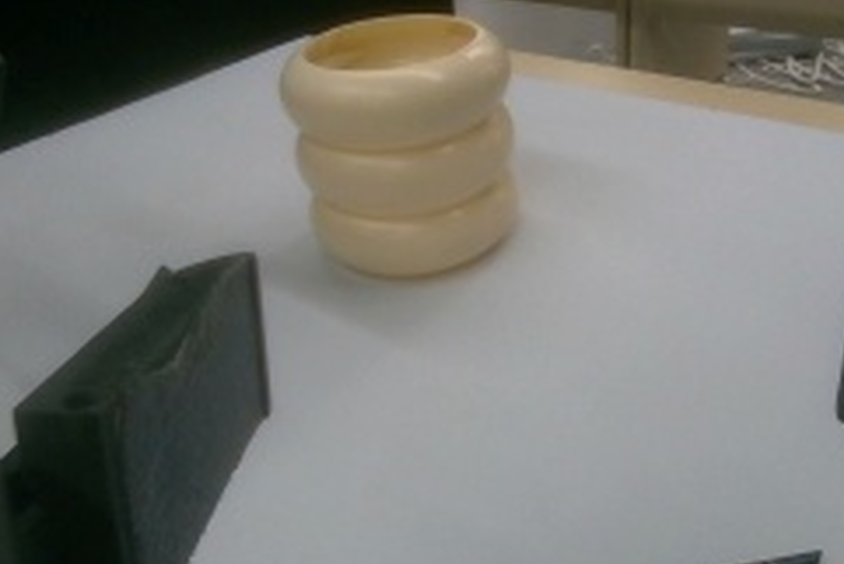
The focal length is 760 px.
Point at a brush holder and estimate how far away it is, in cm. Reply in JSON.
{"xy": [397, 78], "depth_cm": 30.4}
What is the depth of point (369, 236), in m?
0.34
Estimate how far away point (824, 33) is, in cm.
155.3
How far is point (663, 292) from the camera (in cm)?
33.0
